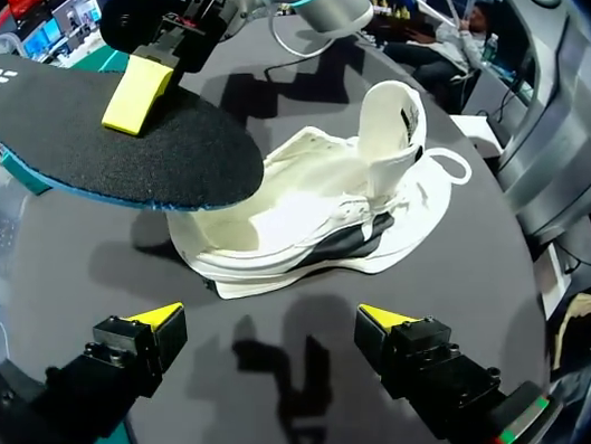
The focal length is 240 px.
<question>Find the real distance, not the image one, between the spot at (234, 236) and the insole at pixel (101, 137). In millimeters, please.</question>
<answer>Straight line: 110 millimeters.</answer>
<question>Next, the distance between the spot at (88, 260) and the spot at (379, 153). In millimeters, please.</question>
<answer>Roughly 373 millimeters in a straight line.</answer>
<question>Where along the depth axis is the insole at pixel (101, 137), counting from the camera, in millimeters?</question>
<answer>Roughly 77 millimeters from the viewpoint.</answer>
<question>Tell me the distance from the viewpoint to the spot at (88, 260). In millimeters, please.</question>
<answer>I'd estimate 233 millimeters.</answer>
<question>Of the spot at (410, 271) and the spot at (234, 236), which has the smaller depth?</question>
<answer>Should be the spot at (234, 236).</answer>
<question>How far apart, point to point, are the spot at (483, 270) and the spot at (362, 227), in millimeters?</question>
<answer>About 209 millimeters.</answer>
<question>what is distance of the spot at (455, 328) to the camera
In millimeters, please.</question>
<answer>Close to 204 millimeters.</answer>
<question>Tell me how far into the scene the spot at (483, 270) sits, measured from the camera. In millimeters, please.</question>
<answer>I'd estimate 233 millimeters.</answer>
